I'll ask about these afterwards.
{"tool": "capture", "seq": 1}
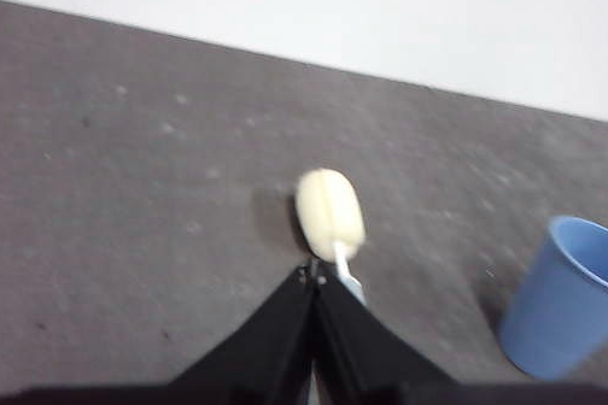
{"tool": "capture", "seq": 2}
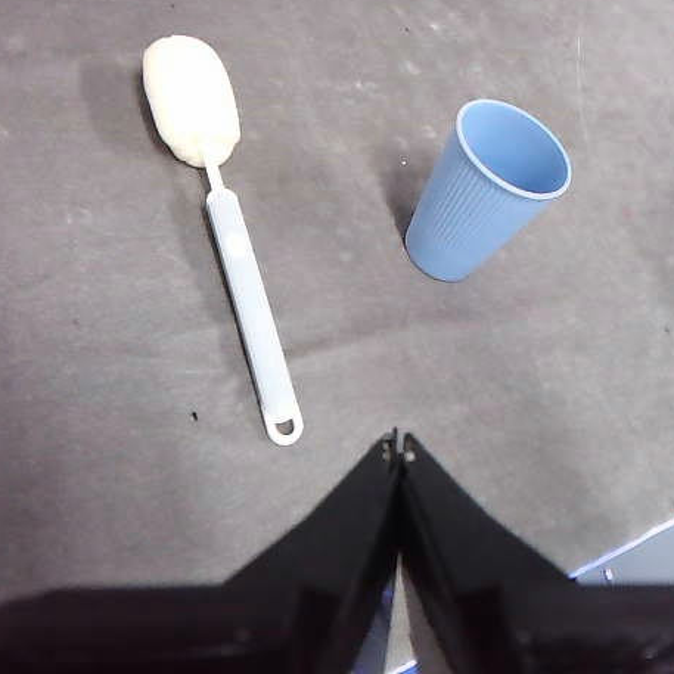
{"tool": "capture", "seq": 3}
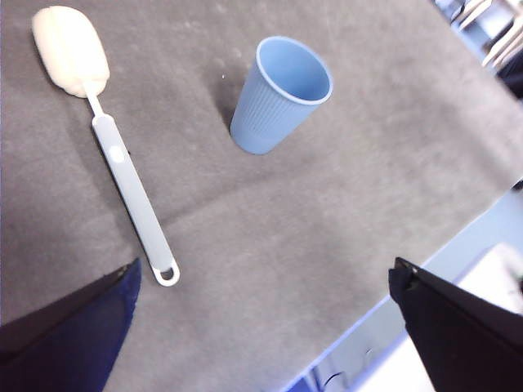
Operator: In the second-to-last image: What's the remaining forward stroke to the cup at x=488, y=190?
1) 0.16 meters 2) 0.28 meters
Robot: 2
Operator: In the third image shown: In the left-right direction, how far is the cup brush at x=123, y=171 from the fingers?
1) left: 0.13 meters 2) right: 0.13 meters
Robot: 1
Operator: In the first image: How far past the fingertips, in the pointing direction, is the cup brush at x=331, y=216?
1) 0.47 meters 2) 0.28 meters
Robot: 2
